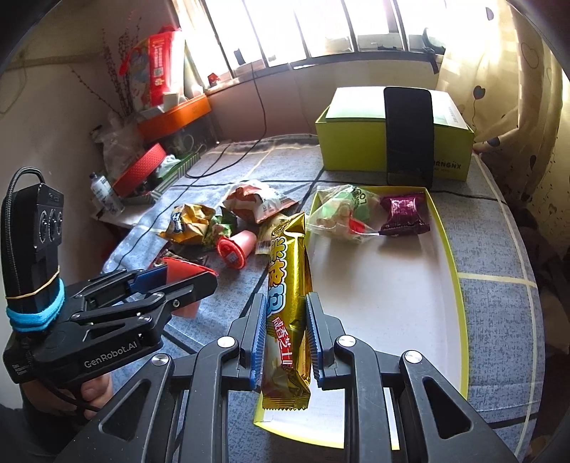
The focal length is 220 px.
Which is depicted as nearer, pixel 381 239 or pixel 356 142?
pixel 381 239

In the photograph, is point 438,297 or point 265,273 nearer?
point 438,297

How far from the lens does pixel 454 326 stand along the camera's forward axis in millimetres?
135

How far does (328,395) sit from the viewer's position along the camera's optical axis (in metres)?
0.146

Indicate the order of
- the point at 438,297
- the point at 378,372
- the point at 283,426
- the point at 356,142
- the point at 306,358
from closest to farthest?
the point at 378,372 → the point at 306,358 → the point at 283,426 → the point at 438,297 → the point at 356,142

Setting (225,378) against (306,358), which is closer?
(225,378)

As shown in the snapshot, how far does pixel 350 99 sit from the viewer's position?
1.079ft

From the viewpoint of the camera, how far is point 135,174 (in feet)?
1.670

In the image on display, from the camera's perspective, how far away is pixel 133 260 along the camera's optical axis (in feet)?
1.166

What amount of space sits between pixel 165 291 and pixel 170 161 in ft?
1.993

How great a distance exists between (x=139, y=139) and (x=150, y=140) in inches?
2.05

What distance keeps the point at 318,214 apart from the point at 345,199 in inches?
1.29

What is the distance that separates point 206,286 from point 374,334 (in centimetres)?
14.7

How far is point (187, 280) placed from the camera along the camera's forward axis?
0.459 feet

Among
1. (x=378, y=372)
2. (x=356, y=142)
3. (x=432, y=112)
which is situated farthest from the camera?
(x=356, y=142)

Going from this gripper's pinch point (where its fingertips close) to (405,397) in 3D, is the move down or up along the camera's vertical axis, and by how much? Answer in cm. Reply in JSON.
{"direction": "down", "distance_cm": 1.7}

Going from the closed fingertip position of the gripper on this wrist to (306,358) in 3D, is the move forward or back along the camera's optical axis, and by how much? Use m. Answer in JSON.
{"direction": "back", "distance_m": 0.028}

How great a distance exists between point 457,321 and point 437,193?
21.7 centimetres

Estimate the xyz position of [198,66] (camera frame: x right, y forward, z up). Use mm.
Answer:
(-325, 579, 663)

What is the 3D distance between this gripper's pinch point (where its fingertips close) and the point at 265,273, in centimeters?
13.2

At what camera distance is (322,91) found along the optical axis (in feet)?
1.689

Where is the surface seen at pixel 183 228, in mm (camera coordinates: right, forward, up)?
(-154, 307, 21)

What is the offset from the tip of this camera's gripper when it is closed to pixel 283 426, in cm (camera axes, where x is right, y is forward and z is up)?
(-0.2, 0.5, -11.6)

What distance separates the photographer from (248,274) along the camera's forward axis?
0.873 feet

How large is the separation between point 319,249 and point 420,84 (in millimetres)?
521

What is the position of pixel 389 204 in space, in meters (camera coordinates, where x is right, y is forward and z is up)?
(0.130, 0.248, 0.047)

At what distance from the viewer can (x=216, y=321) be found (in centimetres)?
22.5
